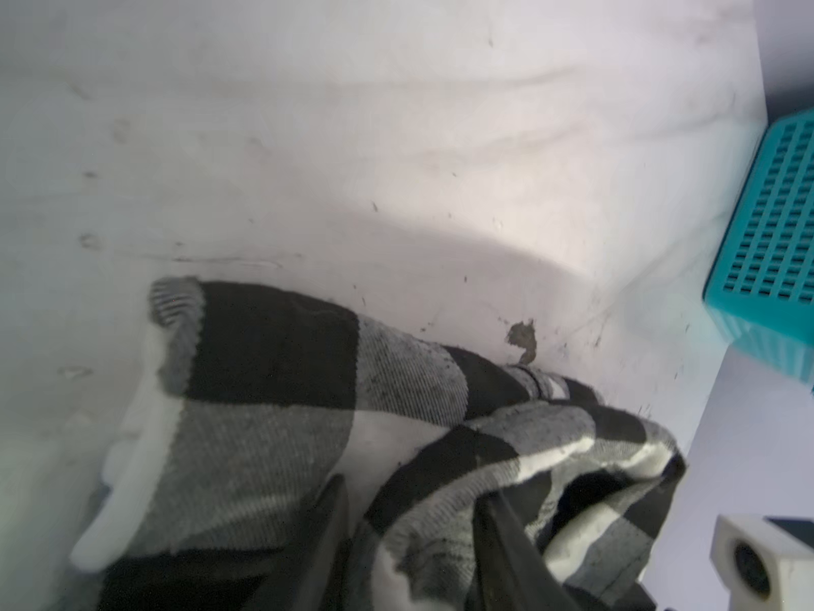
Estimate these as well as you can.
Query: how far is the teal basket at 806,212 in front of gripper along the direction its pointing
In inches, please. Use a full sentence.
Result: Ignoring sideways offset, the teal basket at 806,212 is ahead of the fingertips along the tool axis by 9.8in.
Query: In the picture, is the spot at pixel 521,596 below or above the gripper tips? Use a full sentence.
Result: The spot at pixel 521,596 appears below the gripper tips in the picture.
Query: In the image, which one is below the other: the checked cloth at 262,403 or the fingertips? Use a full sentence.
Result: The fingertips appear below the checked cloth at 262,403 in the image.
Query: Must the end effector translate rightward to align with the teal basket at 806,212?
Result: Yes
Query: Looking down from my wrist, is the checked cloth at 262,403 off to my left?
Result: Yes
